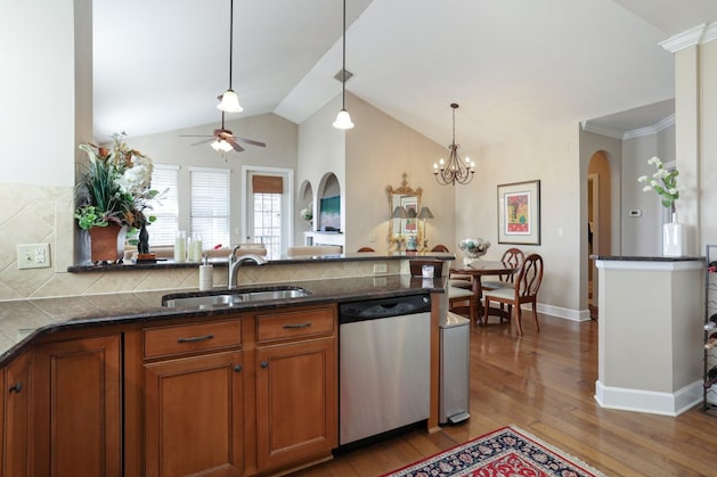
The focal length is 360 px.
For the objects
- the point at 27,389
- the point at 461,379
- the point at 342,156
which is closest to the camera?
the point at 27,389

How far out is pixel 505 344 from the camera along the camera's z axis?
3.94 m

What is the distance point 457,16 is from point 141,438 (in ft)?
13.9

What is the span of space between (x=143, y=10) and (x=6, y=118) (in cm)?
149

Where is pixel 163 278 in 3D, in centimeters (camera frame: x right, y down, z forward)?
(-112, 23, 206)

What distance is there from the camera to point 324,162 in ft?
21.0

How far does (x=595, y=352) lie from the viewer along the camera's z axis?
3639 millimetres

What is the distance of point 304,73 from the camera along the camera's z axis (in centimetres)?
530

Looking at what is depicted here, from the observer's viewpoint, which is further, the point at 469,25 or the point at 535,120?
the point at 535,120

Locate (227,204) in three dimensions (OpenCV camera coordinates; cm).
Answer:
(-257, -67, 701)

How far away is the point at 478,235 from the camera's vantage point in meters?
6.26

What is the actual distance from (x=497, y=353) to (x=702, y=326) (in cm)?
161

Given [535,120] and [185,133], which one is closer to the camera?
[535,120]

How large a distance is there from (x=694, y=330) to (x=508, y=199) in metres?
3.33

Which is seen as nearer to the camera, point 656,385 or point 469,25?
point 656,385

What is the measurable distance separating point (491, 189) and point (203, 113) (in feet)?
16.5

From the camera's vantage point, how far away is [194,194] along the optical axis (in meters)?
6.77

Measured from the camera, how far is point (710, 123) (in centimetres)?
262

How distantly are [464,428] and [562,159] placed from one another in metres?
4.14

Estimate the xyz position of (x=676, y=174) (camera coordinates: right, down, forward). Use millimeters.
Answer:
(2460, -494, 2747)

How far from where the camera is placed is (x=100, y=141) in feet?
21.0

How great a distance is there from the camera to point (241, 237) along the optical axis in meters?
7.11

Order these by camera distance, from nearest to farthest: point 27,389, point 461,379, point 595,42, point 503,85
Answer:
point 27,389, point 461,379, point 595,42, point 503,85
